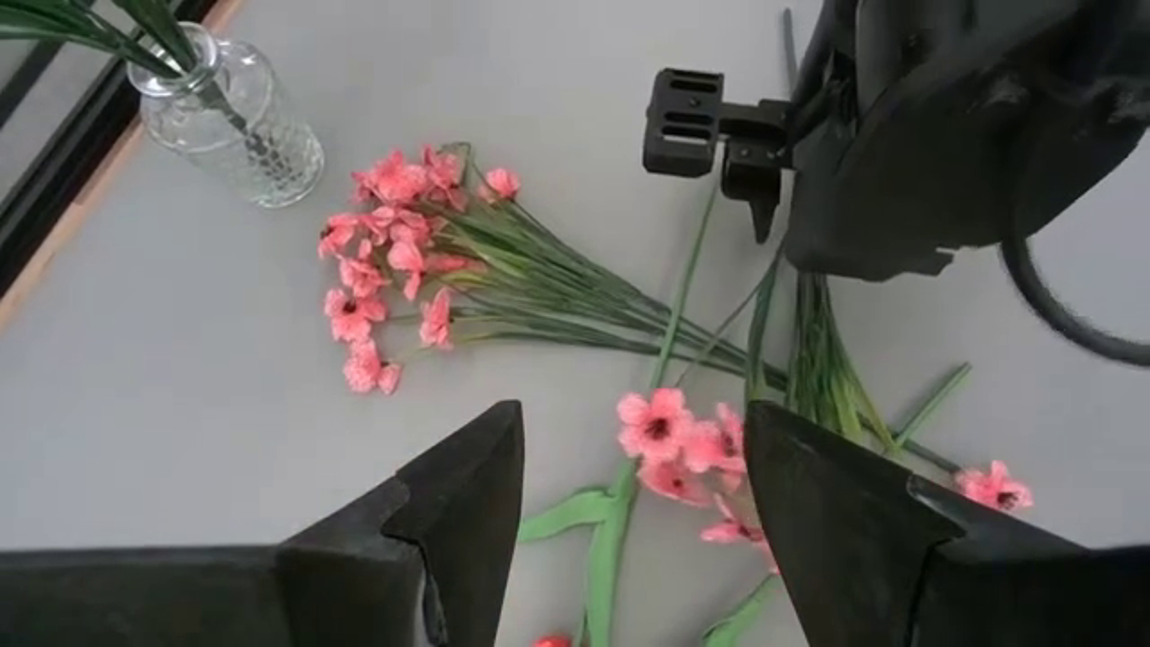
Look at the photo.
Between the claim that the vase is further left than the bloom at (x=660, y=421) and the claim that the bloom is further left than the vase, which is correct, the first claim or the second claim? the first claim
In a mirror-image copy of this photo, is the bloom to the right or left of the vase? left
